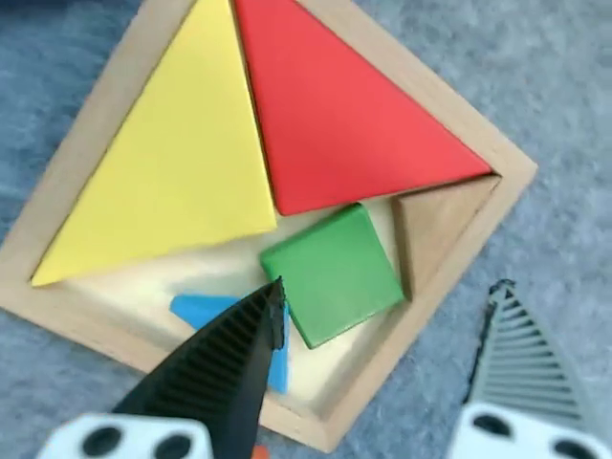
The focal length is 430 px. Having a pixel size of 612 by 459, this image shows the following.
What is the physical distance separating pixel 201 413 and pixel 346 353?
0.080 metres

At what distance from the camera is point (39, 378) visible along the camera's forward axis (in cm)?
13.4

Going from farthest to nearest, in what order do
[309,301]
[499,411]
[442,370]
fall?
[442,370], [309,301], [499,411]

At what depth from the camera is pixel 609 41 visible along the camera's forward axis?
147mm

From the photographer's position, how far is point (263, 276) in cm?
14.0

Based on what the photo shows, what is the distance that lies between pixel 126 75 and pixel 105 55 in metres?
0.013

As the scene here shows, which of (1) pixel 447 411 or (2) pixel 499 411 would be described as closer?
(2) pixel 499 411

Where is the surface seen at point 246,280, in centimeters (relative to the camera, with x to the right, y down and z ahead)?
(-2.0, 1.6, 13.9)

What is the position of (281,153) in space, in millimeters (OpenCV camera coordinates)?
(-7, -22, 122)

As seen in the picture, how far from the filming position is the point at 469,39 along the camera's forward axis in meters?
0.137

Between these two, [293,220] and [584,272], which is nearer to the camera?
[293,220]

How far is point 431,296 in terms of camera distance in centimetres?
14.7

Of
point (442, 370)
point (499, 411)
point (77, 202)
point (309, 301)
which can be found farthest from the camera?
point (442, 370)

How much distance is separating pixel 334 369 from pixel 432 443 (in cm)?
5.8

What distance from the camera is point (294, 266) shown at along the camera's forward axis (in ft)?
0.433

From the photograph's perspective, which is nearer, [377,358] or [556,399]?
[556,399]

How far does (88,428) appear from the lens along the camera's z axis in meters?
0.072

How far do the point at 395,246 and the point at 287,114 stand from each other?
0.058 m

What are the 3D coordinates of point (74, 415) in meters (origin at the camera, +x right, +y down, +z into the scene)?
(-0.075, 0.060, 0.139)

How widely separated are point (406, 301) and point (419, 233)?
0.025 meters

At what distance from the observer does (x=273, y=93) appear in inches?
4.64

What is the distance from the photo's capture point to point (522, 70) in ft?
0.470

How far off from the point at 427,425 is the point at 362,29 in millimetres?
146
